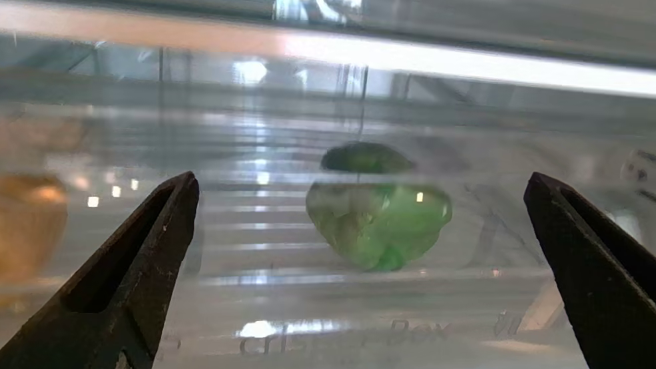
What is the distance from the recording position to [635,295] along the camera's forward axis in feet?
0.259

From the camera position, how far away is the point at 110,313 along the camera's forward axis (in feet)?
0.236

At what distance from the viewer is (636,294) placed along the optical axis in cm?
7.9

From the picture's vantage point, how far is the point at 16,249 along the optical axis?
212 millimetres

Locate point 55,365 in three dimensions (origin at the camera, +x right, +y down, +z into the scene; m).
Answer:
(-0.040, 0.026, 0.061)

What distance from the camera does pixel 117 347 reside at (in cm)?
7.1

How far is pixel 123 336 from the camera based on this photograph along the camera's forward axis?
7.3cm

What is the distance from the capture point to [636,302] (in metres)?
0.079

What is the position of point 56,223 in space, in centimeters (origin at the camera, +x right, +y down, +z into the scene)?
(-14.6, 2.1, 22.9)

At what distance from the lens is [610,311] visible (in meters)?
0.086

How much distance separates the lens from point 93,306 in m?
0.078

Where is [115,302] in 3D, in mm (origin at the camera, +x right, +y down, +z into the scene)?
(-37, 21, 74)
